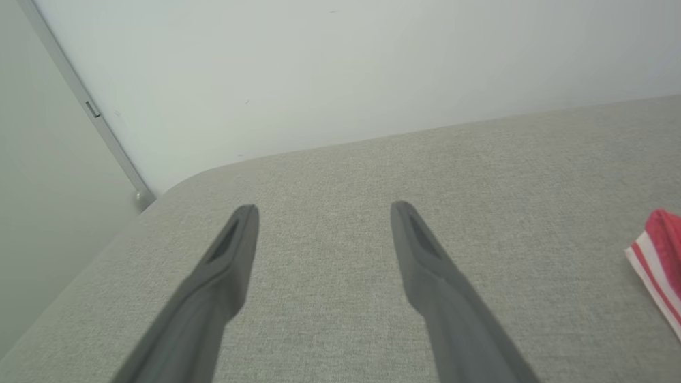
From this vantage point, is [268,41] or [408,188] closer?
[408,188]

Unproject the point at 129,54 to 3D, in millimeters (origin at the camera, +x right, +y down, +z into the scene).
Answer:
(-409, -267, 642)

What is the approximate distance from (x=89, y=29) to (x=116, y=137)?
0.24 m

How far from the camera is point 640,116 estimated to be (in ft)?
1.14

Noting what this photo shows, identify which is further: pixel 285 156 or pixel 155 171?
pixel 155 171

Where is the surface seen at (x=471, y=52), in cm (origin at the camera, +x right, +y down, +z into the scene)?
(22.1, -23.4, 55.6)

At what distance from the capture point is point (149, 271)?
325mm

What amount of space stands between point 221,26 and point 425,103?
0.39m

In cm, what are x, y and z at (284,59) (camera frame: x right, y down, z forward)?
(-10.1, -24.1, 60.8)

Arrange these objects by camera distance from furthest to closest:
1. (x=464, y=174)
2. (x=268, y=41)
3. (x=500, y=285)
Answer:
(x=268, y=41), (x=464, y=174), (x=500, y=285)

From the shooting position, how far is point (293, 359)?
0.21 metres

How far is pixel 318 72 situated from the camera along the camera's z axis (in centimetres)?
61.4

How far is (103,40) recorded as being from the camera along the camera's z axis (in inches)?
24.85

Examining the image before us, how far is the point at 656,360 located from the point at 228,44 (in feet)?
2.21

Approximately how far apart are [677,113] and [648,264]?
26.5 centimetres

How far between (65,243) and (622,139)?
0.88 m

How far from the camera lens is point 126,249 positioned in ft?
1.25

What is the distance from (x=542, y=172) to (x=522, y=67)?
35.0cm

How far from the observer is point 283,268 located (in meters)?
0.27

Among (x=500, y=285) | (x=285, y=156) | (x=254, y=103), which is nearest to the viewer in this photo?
(x=500, y=285)

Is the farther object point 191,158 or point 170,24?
point 191,158

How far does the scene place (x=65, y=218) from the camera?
64.4cm

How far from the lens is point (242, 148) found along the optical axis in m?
0.74
